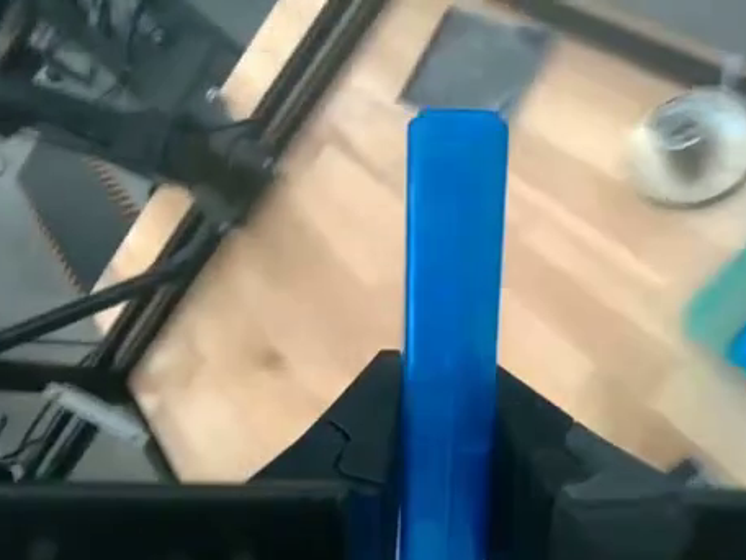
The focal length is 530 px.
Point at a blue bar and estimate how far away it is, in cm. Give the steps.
Position in the image: (455, 138)
Endpoints: (404, 348), (494, 350)
Apparent size = √((494 − 404)² + (350 − 348)²) = 90 px
True size ≈ 1.3 cm
Distance = focal length × true size / apparent size = 530 × 1.3 / 90 = 7.7 cm
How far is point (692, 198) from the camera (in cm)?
43.8
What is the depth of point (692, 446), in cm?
41.7
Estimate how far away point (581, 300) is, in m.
0.486
